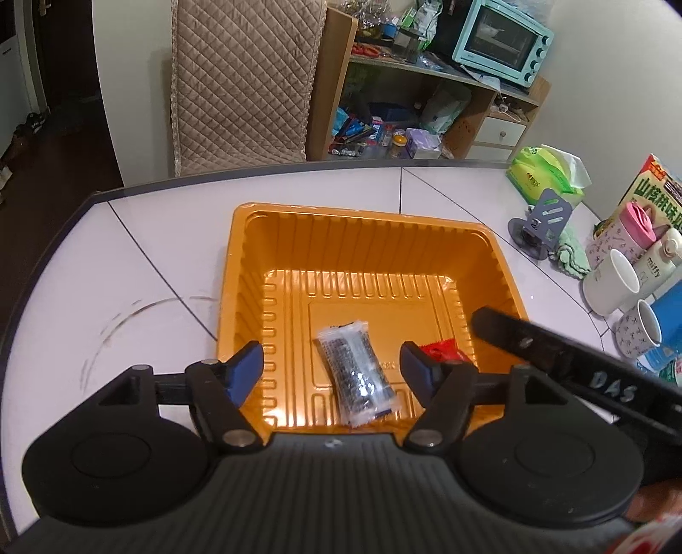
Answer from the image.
Operator: what is distance of pixel 458,387 to the camera
A. 49 mm B. 136 mm C. 30 mm D. 82 mm
Robot: D
Operator: what is distance of pixel 383,165 to the camera
A. 477 mm B. 1766 mm C. 918 mm
Robot: A
Operator: what is distance of pixel 307,157 to the camera
A. 2088 mm B. 1034 mm C. 512 mm
Robot: B
Operator: what is distance of the orange ribbed tray near 273,238 to the camera
A. 299 mm B. 195 mm
Robot: A
Operator: what is distance of the mint oven near 503,41 to the camera
A. 1166 mm B. 1674 mm C. 813 mm D. 2403 mm
Robot: C
Operator: what is distance of the green cloth near 571,255 to the camera
A. 196 mm B. 406 mm C. 95 mm
Robot: B
